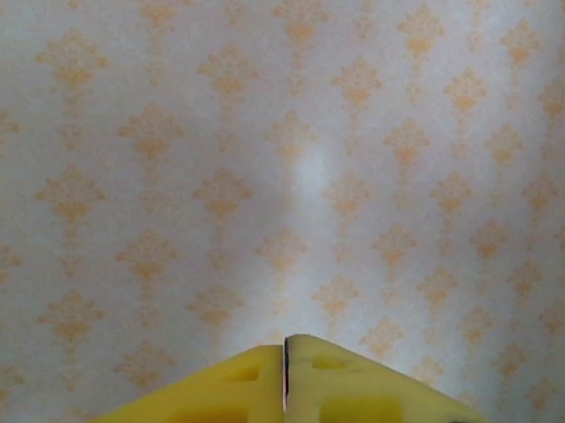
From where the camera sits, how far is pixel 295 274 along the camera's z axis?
0.597 metres

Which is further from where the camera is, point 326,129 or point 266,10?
point 326,129

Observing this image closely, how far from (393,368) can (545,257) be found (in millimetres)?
261

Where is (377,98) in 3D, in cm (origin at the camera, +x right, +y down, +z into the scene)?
(10.5, -12.4, 57.3)

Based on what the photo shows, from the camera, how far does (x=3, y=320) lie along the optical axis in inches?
19.71

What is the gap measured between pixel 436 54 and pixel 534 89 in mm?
154

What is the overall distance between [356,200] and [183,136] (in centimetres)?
20.9

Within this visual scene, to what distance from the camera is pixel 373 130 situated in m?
0.581

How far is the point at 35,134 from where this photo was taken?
46.5 centimetres

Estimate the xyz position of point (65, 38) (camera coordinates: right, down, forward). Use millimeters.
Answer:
(-190, -151, 451)

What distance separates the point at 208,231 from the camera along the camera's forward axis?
547 mm

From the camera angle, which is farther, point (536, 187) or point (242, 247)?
point (536, 187)

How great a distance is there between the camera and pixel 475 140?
632mm

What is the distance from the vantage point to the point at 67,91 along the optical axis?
46.4 cm

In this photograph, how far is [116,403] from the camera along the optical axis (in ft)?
1.850

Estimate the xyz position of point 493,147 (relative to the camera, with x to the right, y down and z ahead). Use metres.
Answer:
(0.261, -0.080, 0.644)

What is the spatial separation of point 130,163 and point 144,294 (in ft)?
0.446

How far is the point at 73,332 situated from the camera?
52.7cm

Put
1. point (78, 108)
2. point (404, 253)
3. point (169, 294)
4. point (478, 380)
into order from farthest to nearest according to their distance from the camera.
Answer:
point (478, 380)
point (404, 253)
point (169, 294)
point (78, 108)

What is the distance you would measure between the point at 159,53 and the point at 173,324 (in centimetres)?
27.6

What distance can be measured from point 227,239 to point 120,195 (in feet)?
0.390

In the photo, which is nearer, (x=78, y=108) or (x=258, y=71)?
(x=78, y=108)

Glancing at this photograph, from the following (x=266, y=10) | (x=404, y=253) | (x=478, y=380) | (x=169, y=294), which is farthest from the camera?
(x=478, y=380)
